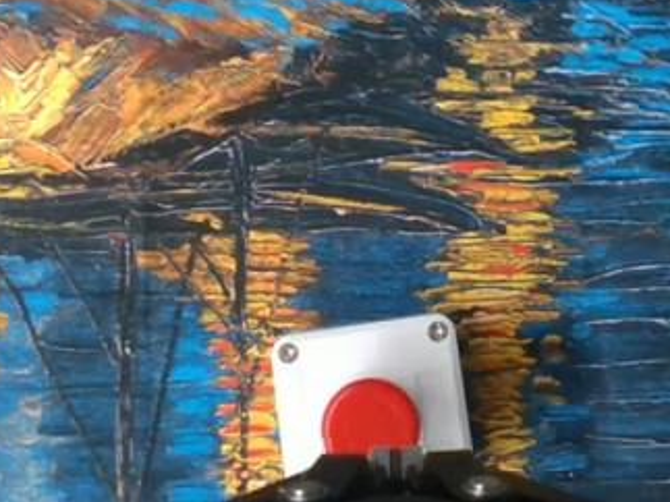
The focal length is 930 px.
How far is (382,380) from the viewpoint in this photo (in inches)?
12.24

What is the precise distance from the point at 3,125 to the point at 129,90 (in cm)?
5.5

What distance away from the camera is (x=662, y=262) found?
1.275 ft

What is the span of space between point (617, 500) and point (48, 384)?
240 millimetres

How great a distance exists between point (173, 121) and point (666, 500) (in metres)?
0.261

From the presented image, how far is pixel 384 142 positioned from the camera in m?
0.399

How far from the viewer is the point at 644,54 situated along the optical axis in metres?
0.394

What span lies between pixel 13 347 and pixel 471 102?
0.218 metres

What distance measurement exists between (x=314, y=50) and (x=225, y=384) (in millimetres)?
147

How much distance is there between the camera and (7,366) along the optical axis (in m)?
0.405

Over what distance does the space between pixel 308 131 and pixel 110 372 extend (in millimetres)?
129

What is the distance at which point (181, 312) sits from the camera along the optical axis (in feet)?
1.316

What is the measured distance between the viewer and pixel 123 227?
405 mm

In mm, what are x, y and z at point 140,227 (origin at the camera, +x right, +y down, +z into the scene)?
(-82, -10, 404)

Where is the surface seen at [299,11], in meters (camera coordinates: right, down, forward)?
(-0.015, -0.104, 0.405)

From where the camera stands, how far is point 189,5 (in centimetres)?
40.8

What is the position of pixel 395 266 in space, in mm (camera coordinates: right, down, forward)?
(25, 7, 396)

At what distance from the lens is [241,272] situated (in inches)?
15.76
